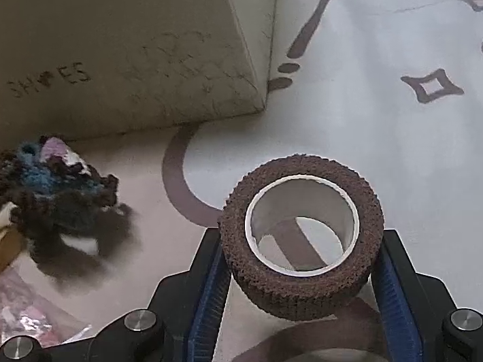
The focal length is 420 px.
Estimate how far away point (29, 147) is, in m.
0.205
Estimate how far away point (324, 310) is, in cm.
10.6
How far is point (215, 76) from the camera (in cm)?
20.9
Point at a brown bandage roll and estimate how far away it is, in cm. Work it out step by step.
Location: (300, 186)
Edge pixels: (225, 206), (372, 266)
Apparent size = √((372 − 225)² + (266 − 206)²) = 159 px
Actual size ≈ 4.2 cm
Depth = focal length × actual size ÷ apparent size = 420 × 4.2 ÷ 159 = 11.1 cm
